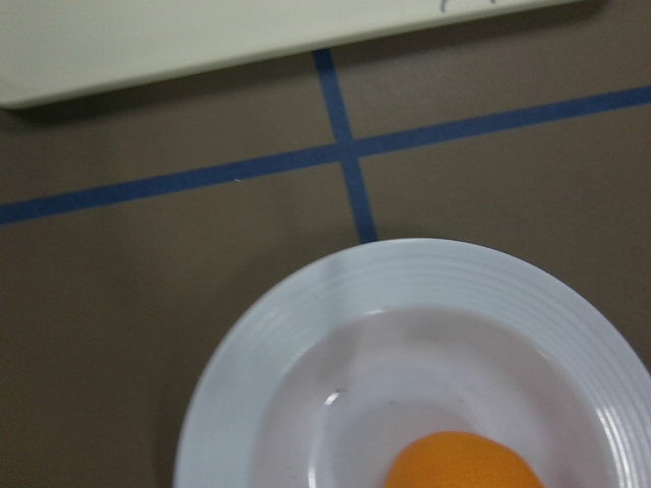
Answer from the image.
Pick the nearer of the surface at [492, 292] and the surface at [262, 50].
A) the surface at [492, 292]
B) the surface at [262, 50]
A)
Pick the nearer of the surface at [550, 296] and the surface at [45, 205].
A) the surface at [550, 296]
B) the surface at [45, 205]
A)
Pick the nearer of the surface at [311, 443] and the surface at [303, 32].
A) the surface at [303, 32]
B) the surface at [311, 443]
B)
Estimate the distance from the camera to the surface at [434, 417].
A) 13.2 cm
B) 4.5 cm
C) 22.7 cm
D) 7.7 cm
C)
